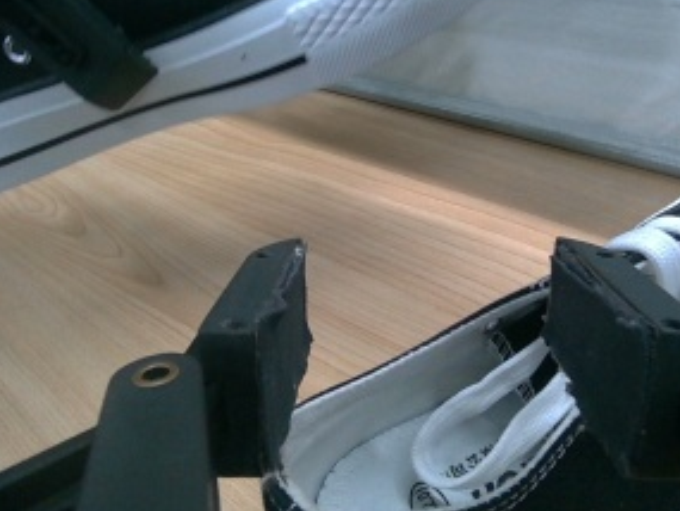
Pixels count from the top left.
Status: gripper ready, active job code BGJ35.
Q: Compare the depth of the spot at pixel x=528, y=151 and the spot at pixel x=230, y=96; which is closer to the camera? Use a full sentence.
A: Between the spot at pixel x=528, y=151 and the spot at pixel x=230, y=96, the lens is nearest to the spot at pixel x=230, y=96.
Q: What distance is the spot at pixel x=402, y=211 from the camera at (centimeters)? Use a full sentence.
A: Along the camera's viewing axis, the spot at pixel x=402, y=211 is 27.8 cm out.
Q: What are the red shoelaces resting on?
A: The shoelaces are white, not red, and they rest in and over the shoe.
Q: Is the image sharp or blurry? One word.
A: Blurry
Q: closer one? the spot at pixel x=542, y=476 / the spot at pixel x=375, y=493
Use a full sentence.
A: Of the spot at pixel x=375, y=493 and the spot at pixel x=542, y=476, the one nearer the lens is the spot at pixel x=542, y=476.
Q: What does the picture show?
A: Black gripper fingers are positioned around a black and white shoe on a light wood-grain surface, with another shoe partly visible at the top left.
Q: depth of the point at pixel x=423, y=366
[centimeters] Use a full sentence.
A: The photo places the point at pixel x=423, y=366 at a depth of 14.2 cm.
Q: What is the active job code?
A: The active job code is BGJ35.
